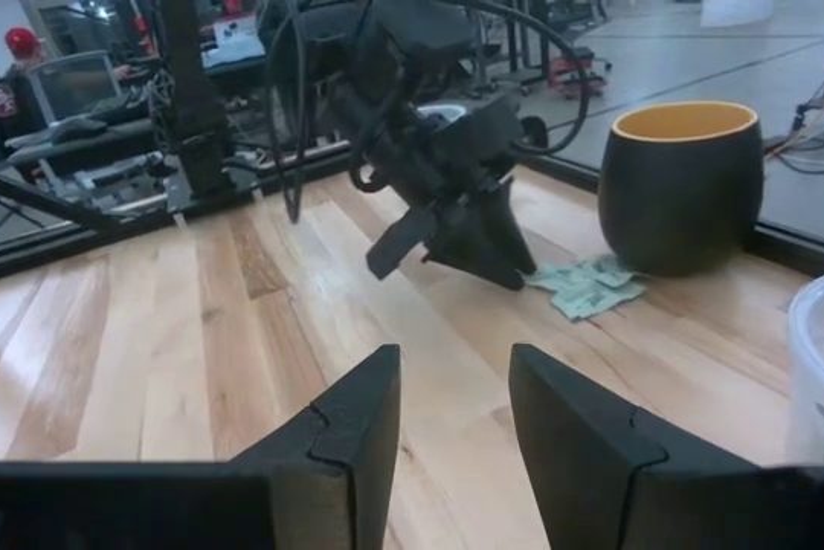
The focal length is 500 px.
[request] whats the distance gripper tips -> the dark cup at [679, 190]
Use millimeters.
[reply] I'd put it at 269 mm.
